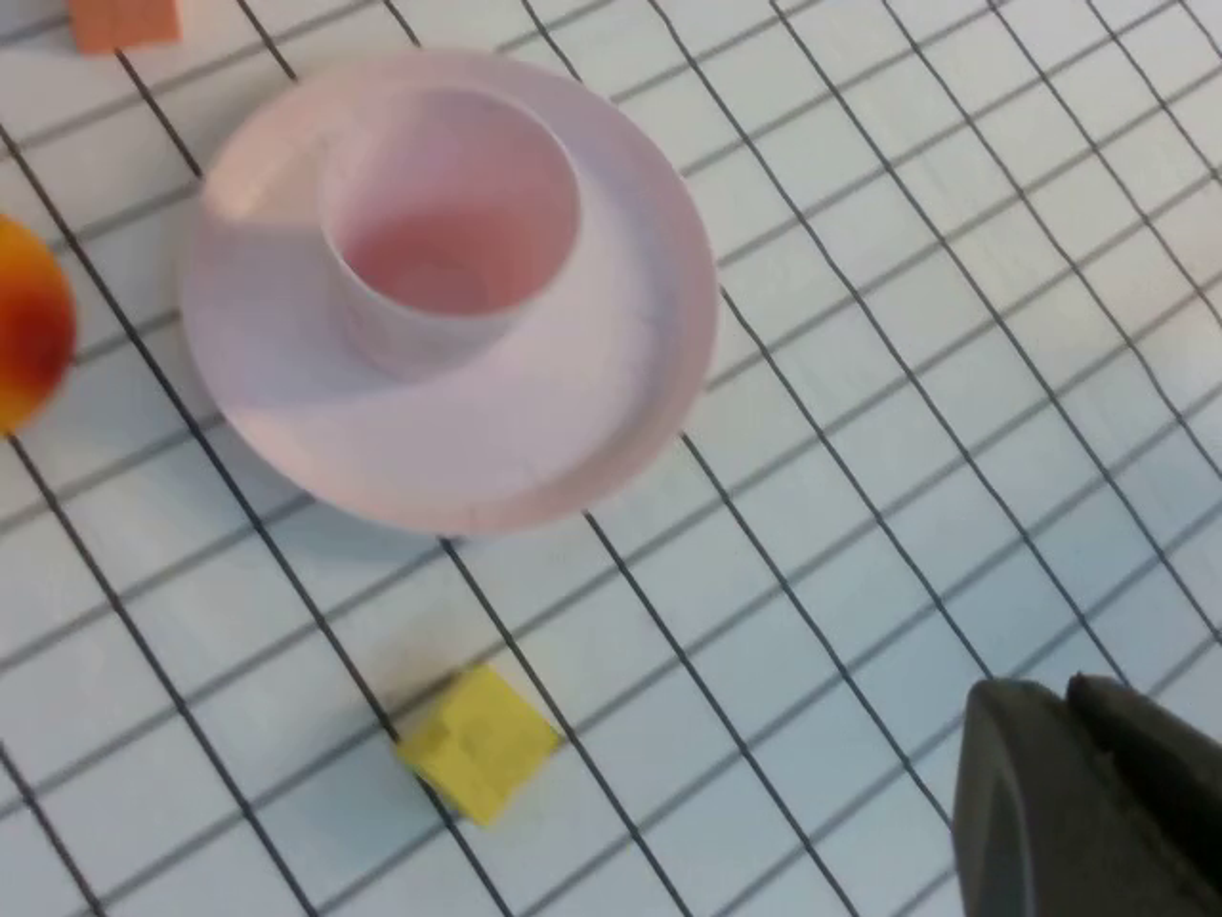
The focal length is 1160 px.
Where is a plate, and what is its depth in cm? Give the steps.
Position in the image: (594, 409)
Endpoints: (197, 221), (708, 363)
Size in pixels = √((708 - 197)² + (363 - 221)²) = 530 px
True size ≈ 18.3 cm
Depth = focal length × true size / size in pixels = 1160 × 18.3 / 530 = 40.1 cm
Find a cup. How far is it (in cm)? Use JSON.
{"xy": [449, 230], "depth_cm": 40.5}
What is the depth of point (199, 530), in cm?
37.2
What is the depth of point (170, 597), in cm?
36.4
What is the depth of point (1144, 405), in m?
0.492
